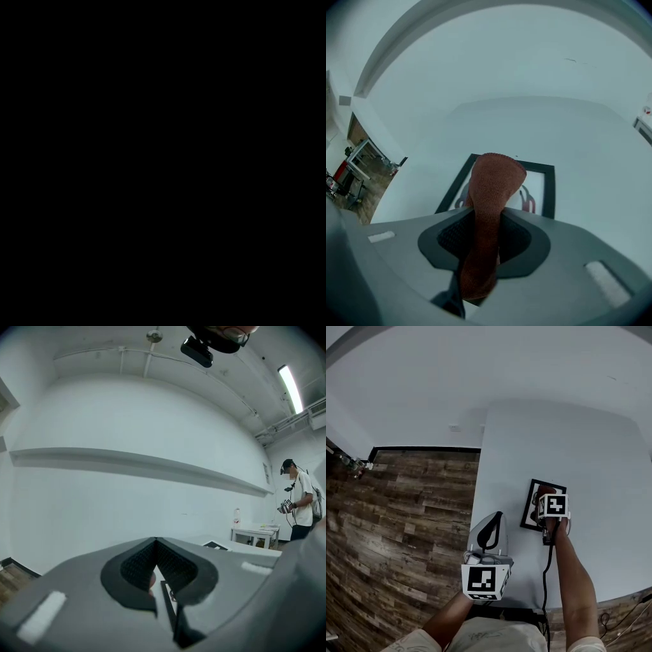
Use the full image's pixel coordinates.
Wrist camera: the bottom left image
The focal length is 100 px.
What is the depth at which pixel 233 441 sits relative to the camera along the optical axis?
134.4 cm

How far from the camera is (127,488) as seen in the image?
0.815m

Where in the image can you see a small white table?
(255, 532)

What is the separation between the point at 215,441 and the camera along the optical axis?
3.718 feet

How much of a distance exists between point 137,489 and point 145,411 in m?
0.838

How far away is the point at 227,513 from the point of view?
1205 millimetres

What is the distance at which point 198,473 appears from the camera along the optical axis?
108.8 centimetres

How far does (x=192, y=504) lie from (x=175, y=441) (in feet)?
2.198

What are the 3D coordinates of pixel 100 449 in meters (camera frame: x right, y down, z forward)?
(-0.487, -0.320, 0.639)

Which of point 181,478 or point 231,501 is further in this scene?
point 231,501

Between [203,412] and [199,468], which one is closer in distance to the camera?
[199,468]

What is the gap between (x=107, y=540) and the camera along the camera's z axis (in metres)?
0.688

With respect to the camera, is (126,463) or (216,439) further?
(216,439)

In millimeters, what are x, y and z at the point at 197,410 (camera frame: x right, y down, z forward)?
(533, -1158, 1158)

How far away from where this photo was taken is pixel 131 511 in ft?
2.623

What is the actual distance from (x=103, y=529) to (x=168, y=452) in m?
0.882

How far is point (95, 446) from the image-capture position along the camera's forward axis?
0.627 meters

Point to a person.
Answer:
[299, 501]

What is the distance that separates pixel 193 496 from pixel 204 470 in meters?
0.315
